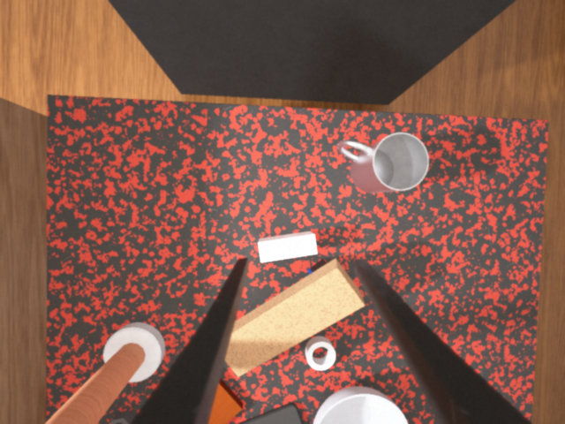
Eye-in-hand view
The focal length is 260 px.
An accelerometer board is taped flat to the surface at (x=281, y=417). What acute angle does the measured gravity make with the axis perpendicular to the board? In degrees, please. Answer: 0
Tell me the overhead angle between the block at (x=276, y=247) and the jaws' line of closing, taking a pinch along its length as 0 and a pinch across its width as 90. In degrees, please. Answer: 9
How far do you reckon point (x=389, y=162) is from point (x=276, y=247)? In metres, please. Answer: 0.244
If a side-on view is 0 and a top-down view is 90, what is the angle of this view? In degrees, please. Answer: 86
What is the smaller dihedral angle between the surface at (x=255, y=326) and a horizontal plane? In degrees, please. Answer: 15
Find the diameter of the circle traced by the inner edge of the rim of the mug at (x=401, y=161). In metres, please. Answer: 0.075
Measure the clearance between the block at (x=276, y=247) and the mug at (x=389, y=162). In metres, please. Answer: 0.111
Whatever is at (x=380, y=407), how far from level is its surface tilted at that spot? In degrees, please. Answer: 38
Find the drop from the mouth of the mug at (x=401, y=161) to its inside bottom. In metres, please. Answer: 0.093
